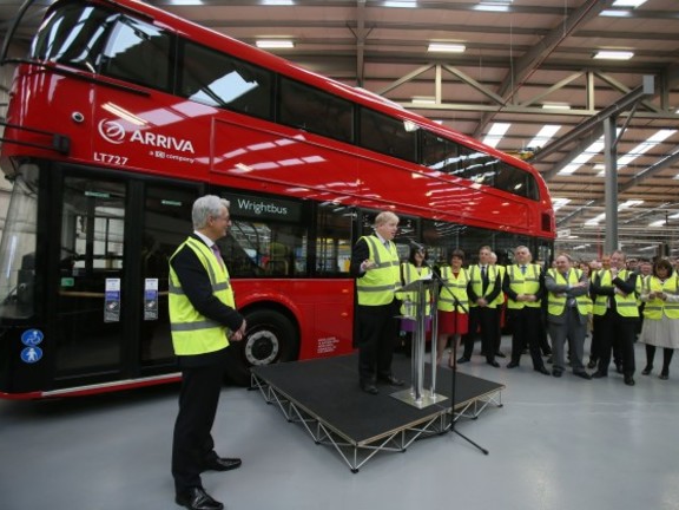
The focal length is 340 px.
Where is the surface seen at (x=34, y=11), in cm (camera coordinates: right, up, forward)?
(-588, 471, 695)

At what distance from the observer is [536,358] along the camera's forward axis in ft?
14.7

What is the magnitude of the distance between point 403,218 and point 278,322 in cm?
217

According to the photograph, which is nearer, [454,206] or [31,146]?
[31,146]

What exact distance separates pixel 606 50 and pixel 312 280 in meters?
8.75

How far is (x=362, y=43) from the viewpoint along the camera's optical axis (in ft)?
23.6

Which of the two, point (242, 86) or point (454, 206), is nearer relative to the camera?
point (242, 86)

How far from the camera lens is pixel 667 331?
13.7 ft

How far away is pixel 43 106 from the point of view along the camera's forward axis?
278 cm

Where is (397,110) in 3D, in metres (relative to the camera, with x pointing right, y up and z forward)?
(0.82, 2.01, 4.76)

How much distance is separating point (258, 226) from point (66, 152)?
1616mm

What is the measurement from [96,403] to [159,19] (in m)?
3.62

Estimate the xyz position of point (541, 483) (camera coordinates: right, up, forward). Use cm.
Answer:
(131, -148, 217)

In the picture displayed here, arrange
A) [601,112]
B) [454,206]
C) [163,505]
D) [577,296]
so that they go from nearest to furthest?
1. [163,505]
2. [577,296]
3. [454,206]
4. [601,112]

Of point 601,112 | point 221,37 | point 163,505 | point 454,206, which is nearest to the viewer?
point 163,505

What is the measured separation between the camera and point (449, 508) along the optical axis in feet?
6.40

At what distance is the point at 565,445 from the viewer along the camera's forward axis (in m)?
2.63

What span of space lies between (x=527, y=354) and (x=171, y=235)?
5505mm

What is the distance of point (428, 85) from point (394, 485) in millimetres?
9449

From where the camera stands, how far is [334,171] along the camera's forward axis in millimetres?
4097

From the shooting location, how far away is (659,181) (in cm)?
1585

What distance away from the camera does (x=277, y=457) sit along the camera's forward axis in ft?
8.11

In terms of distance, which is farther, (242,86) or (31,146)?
(242,86)
